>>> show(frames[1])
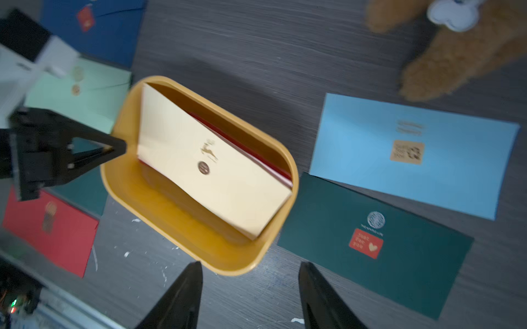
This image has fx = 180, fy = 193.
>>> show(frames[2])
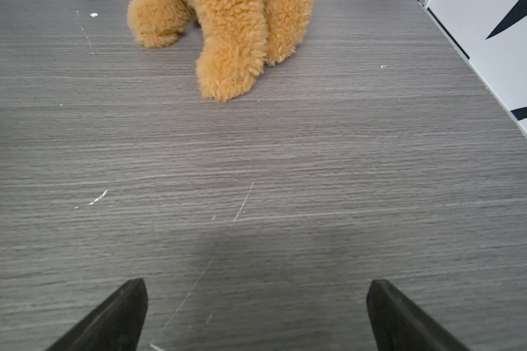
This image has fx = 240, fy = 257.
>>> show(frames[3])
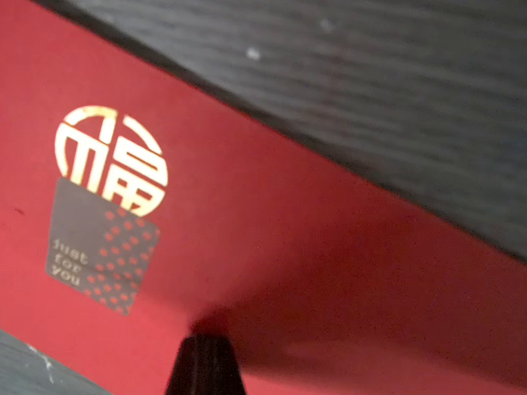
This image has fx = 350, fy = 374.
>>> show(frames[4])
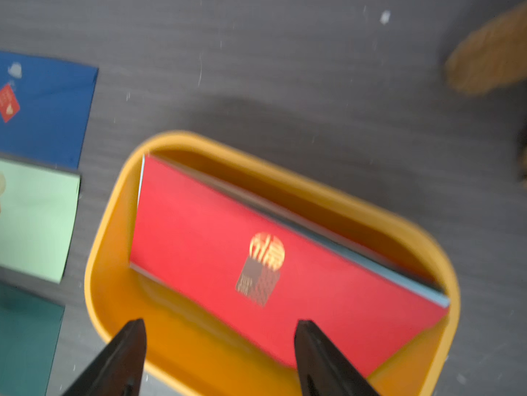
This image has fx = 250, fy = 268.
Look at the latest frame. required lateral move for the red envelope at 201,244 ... Left.
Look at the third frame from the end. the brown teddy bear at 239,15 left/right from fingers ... 2.0 centimetres left.
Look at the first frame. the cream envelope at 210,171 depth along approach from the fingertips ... 15.0 centimetres.
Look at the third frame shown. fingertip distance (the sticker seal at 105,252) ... 4.1 centimetres.
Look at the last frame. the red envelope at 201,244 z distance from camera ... 18.9 centimetres.
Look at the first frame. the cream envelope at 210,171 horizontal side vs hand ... Left.
